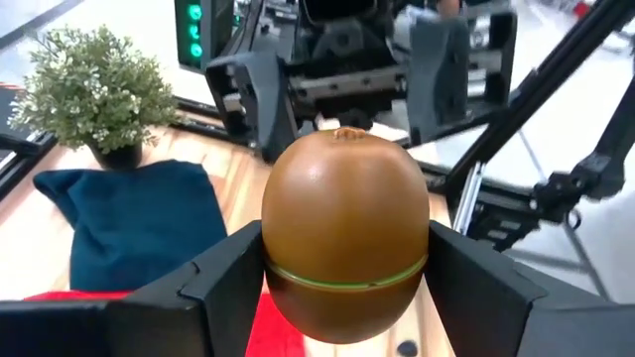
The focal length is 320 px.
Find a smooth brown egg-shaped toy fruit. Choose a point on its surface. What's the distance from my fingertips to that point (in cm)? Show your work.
Where the fingertips would meet: at (349, 237), depth ≈ 11.0 cm
Smooth brown egg-shaped toy fruit: at (345, 236), depth ≈ 7.9 cm
Forward = object depth − fingertip depth = 7.9 − 11.0 = -3.1 cm
Right of the fingertips ≈ -0.4 cm
Down from the fingertips ≈ -0.6 cm
Distance = √(forward² + right² + down²) = √((-3.1)² + (-0.4)² + (-0.6)²) = 3.2 cm
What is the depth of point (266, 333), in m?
0.430
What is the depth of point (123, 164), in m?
0.517
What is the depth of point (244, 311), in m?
0.083
